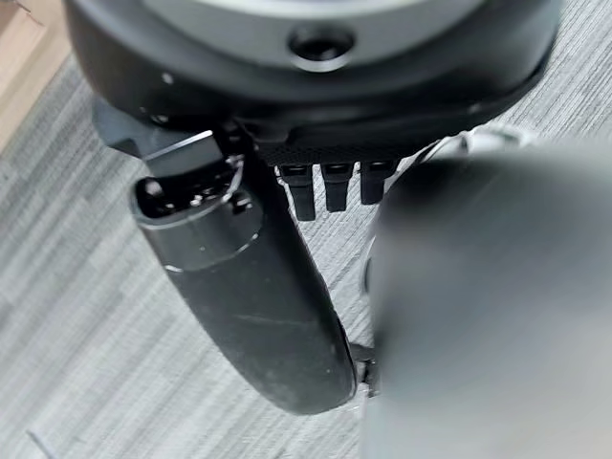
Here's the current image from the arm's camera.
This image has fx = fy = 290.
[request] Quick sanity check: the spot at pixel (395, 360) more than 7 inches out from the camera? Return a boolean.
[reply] false
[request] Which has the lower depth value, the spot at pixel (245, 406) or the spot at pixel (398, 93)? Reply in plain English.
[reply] Measured from the camera, the closer of the spot at pixel (245, 406) and the spot at pixel (398, 93) is the spot at pixel (398, 93).
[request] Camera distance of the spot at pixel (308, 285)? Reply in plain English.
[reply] The spot at pixel (308, 285) is at a depth of 3.2 inches.
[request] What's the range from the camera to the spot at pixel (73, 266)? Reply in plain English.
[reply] The depth of the spot at pixel (73, 266) is 26.8 inches.
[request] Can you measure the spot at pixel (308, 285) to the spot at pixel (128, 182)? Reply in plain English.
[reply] The distance of the spot at pixel (308, 285) from the spot at pixel (128, 182) is about 27.5 inches.
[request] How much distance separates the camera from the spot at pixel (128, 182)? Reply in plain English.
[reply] The z-distance from the camera to the spot at pixel (128, 182) is 25.3 inches.
